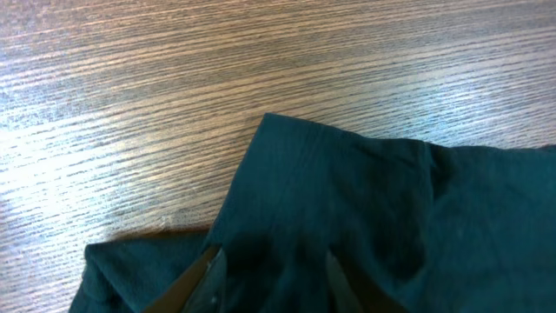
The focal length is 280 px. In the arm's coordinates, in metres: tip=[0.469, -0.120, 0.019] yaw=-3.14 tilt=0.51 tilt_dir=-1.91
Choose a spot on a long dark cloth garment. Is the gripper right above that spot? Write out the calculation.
Long dark cloth garment: pixel (435, 213)
Where the gripper would land: (265, 238)
Error right in the image ≈ 0.083 m
Error up in the image ≈ 0.008 m
Image right, in the arm's axes = (cos(yaw), sin(yaw)) = (cos(-3.14), sin(-3.14)) = (-1.000, -0.002)
Image up, in the arm's axes = (-sin(yaw), cos(yaw)) = (0.002, -1.000)
Move = error right · image right + error up · image up = 0.083 · (-1.000, -0.002) + 0.008 · (0.002, -1.000) = (-0.083, -0.008) m
New position = tip + move = (0.469, -0.120) + (-0.083, -0.008) = (0.386, -0.128) m
Length of the move = √((-0.083)² + (-0.008)²) = 0.083 m
Lined up (within 0.02 m)? 0.083 ≥ 0.02, so no
